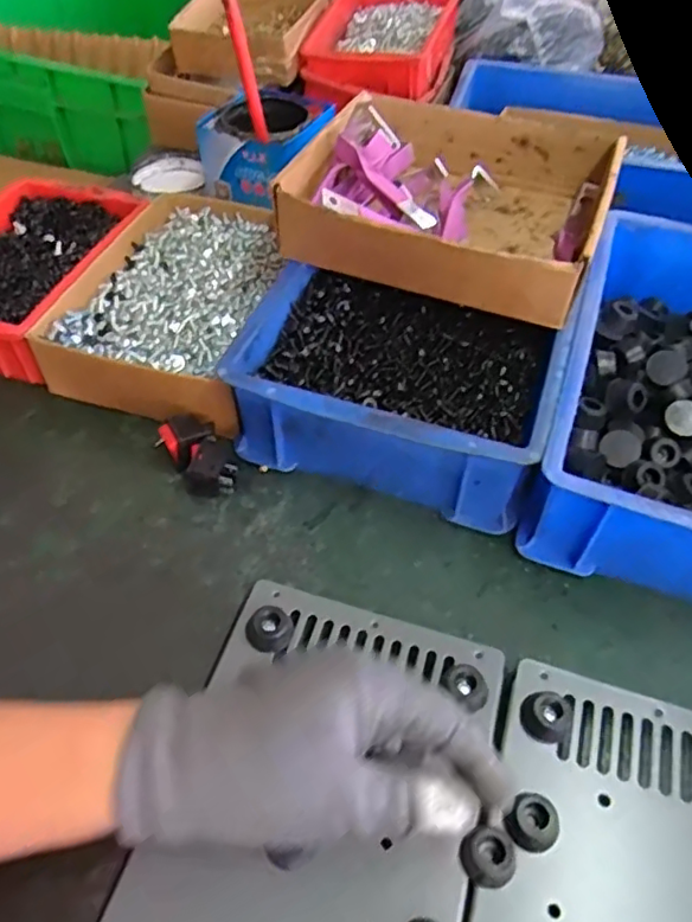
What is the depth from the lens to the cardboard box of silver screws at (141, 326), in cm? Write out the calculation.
Opposite edges: (182, 194), (128, 413)
True span across the line of sight ≈ 18.3 cm
Span in the image = √((182 - 128)² + (413 - 194)²) = 226 px
Focal length ≈ 680 px
Depth = focal length × true span / span in the image = 680 × 18.3 / 226 = 55.1 cm
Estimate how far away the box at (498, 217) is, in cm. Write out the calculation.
Opposite edges: (283, 168), (597, 245)
True span across the line of sight ≈ 24.0 cm
Span in the image = √((597 - 283)² + (245 - 168)²) = 323 px
Depth = focal length × true span / span in the image = 680 × 24.0 / 323 = 50.5 cm
